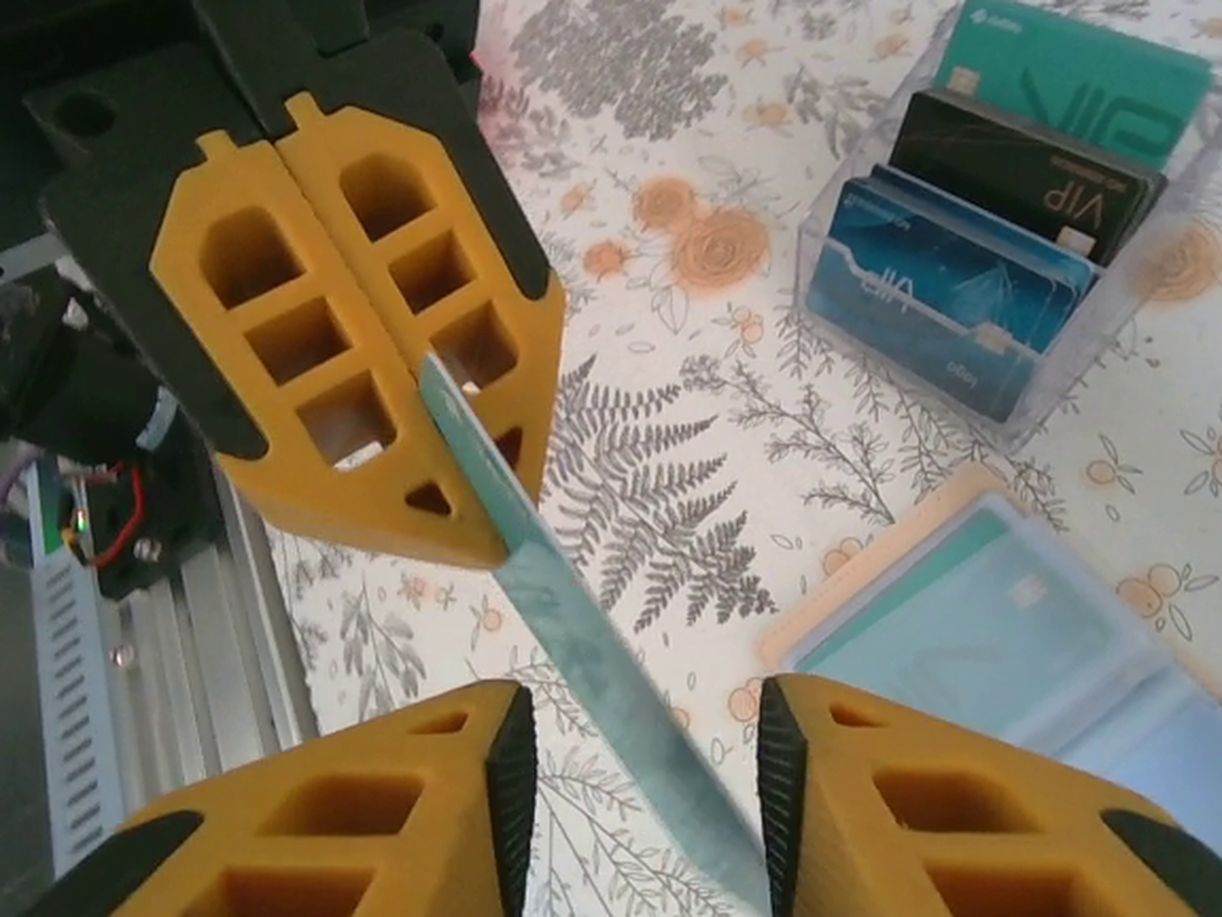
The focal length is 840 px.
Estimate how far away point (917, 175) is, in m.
0.306
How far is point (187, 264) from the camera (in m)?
0.099
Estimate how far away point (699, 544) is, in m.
0.324
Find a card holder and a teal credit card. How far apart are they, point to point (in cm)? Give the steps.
Card holder: at (1002, 383), depth ~ 27.8 cm
Teal credit card: at (1123, 92), depth ~ 27.0 cm
Difference across the image ~ 10.2 cm
Depth difference = 27.8 - 27.0 = 0.8 cm
Total distance = sqrt(difference across the image**2 + depth difference**2) = sqrt(10.2**2 + 0.8**2) = 10.2 cm
